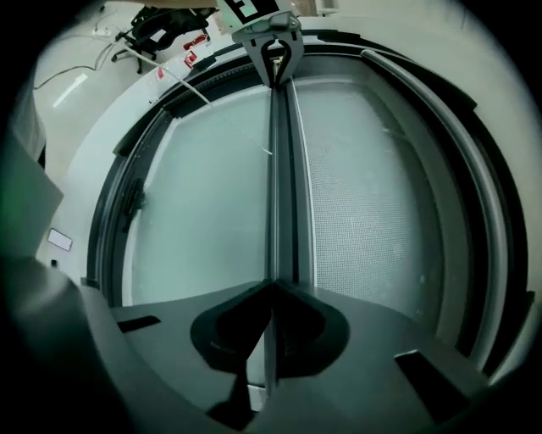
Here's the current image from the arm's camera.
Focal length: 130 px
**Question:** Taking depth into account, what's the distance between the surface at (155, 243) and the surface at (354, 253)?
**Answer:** 39.5 centimetres.

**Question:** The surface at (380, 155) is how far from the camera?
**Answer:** 17.2 centimetres.

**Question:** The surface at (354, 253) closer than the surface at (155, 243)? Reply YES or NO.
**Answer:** YES.

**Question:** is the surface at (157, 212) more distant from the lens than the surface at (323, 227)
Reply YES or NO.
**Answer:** YES.

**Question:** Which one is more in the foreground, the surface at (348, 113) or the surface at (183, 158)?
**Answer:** The surface at (348, 113).

